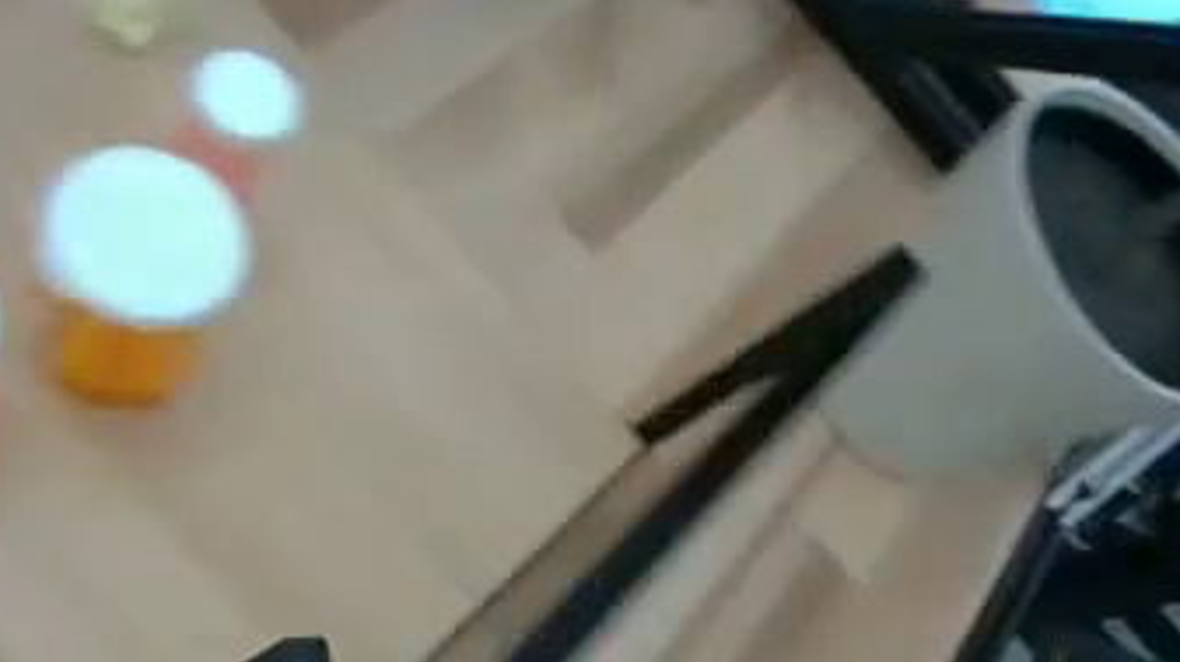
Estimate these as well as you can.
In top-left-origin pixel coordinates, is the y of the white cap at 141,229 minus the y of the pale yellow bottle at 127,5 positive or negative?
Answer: positive
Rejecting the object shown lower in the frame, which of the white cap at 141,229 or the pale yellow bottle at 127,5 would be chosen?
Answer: the pale yellow bottle
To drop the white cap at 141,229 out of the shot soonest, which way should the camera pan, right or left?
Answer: right
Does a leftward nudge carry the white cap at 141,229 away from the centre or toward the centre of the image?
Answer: away from the centre
